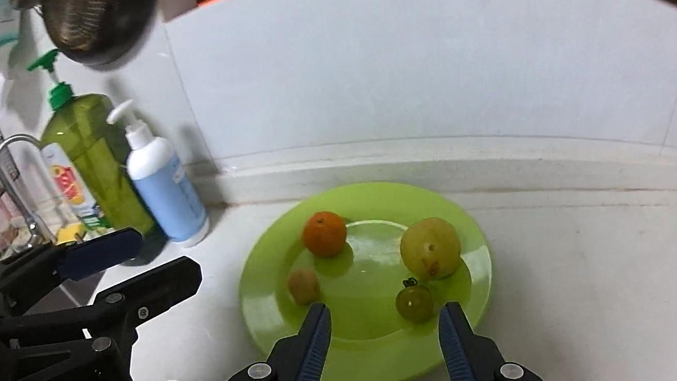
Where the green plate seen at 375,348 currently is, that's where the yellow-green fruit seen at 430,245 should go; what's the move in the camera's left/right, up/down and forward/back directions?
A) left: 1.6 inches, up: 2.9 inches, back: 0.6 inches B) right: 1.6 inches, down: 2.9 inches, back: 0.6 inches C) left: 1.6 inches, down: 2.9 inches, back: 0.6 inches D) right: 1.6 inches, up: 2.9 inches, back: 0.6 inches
C
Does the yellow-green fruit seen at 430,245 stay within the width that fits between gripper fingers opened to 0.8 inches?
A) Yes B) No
B
